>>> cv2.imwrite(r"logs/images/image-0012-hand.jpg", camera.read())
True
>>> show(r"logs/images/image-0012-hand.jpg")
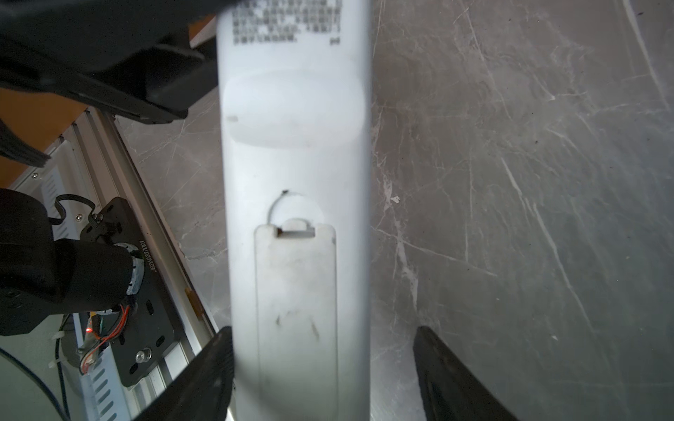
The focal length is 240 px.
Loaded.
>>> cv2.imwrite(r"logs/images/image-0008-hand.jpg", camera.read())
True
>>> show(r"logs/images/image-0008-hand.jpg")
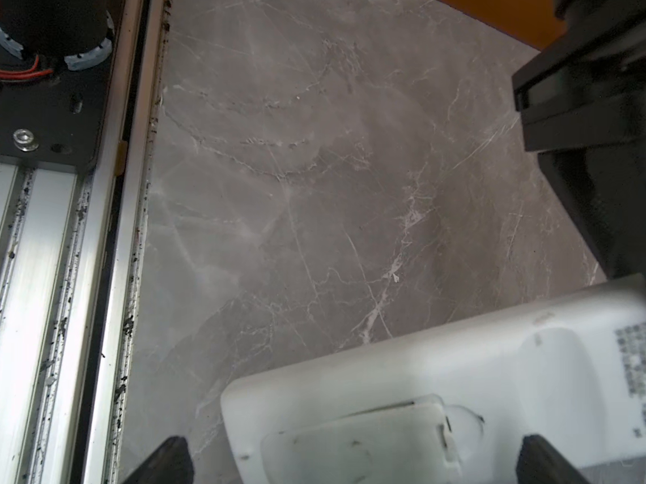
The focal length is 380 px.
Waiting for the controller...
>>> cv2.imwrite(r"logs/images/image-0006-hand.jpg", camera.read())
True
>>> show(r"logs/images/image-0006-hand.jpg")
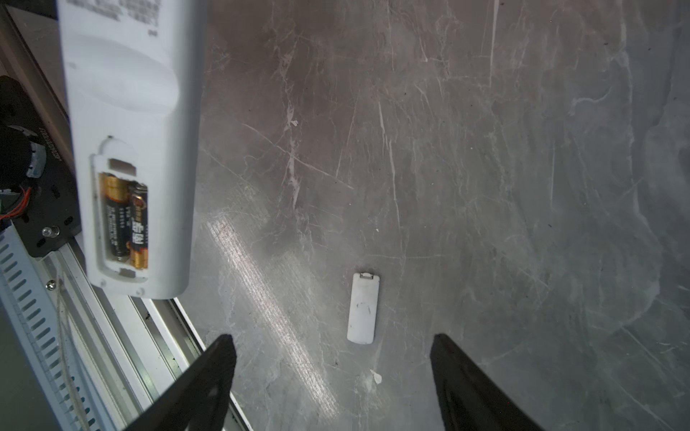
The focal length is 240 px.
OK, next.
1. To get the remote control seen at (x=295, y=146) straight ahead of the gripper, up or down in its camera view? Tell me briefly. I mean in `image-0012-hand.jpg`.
Needs to go up.
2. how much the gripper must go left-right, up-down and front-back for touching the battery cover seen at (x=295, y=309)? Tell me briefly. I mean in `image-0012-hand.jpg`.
Looks like 0.9 centimetres left, 2.7 centimetres up and 1.0 centimetres back.
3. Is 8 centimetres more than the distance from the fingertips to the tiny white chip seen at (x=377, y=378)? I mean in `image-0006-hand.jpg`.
No
